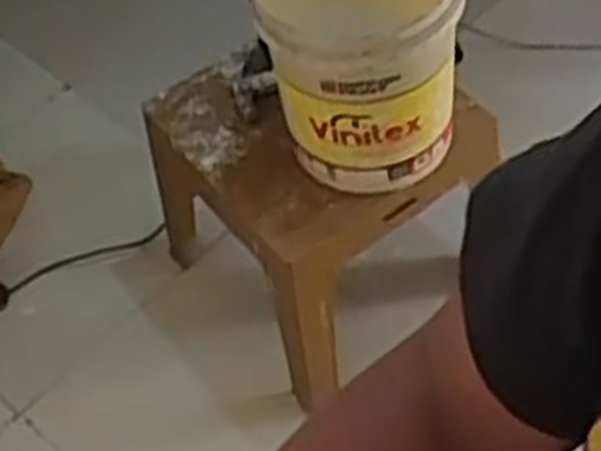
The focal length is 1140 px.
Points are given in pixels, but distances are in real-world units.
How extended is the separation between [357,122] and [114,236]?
82.8 centimetres

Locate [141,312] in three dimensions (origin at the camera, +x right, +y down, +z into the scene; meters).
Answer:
(-0.317, 0.173, 2.303)

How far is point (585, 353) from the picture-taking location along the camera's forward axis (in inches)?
13.77

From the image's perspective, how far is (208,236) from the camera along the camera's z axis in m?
2.317

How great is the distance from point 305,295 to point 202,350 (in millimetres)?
545

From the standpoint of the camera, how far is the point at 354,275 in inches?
85.14

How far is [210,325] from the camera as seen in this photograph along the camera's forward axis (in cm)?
233.9

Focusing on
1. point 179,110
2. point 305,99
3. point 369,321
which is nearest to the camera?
point 305,99

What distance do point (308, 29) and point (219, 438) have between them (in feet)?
3.195

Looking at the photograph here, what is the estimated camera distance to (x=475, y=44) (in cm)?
243.4

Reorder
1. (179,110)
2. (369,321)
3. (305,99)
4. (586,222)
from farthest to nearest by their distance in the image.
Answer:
(369,321) → (179,110) → (305,99) → (586,222)

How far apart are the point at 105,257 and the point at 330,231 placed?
0.690 meters

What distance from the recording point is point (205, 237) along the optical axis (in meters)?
2.314

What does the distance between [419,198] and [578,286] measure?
1468mm

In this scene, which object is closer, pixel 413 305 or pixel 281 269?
pixel 281 269

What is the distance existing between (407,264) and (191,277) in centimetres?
44.3

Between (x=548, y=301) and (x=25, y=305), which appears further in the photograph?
(x=25, y=305)

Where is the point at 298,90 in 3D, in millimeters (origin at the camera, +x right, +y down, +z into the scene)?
(-3, -190, 1600)

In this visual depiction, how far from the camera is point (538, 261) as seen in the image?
1.168 ft

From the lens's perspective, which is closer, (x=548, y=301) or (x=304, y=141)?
(x=548, y=301)

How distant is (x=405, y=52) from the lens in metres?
1.572

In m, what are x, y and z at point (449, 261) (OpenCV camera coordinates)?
(0.290, 0.071, 2.210)

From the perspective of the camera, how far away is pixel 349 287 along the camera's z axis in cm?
217.8
